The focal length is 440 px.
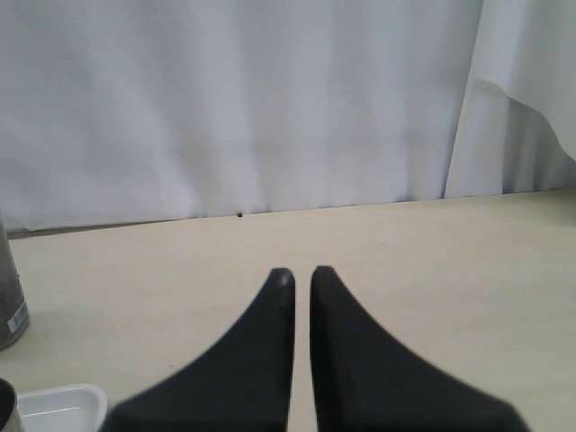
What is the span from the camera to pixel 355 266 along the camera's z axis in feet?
1.998

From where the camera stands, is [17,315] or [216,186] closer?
[17,315]

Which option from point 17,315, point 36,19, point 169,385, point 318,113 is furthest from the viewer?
point 318,113

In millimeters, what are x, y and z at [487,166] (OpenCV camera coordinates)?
(347, -58, 774)

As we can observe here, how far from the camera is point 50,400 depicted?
0.394m

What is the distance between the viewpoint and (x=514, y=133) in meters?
0.766

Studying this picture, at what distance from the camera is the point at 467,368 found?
0.442 meters

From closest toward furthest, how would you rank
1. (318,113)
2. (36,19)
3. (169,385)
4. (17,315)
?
1. (169,385)
2. (17,315)
3. (36,19)
4. (318,113)

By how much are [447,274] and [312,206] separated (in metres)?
0.256

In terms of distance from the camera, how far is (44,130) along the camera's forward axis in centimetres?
63.5

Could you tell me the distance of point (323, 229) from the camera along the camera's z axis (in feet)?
2.321

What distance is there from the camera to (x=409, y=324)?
501 millimetres

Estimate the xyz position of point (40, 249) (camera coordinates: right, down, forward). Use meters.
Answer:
(-0.367, 0.074, 0.666)

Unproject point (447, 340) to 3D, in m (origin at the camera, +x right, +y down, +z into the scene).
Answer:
(0.172, 0.150, 0.478)

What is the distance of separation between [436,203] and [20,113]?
0.672m

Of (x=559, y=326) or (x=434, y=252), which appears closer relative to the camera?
(x=559, y=326)

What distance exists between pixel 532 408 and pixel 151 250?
19.83 inches

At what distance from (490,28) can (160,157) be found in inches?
20.41

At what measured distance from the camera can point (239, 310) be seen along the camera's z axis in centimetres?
52.6

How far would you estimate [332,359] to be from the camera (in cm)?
7.4

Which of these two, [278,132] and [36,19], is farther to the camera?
[278,132]

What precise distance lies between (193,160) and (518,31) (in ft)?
1.695

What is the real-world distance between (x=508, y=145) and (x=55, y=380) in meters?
0.749
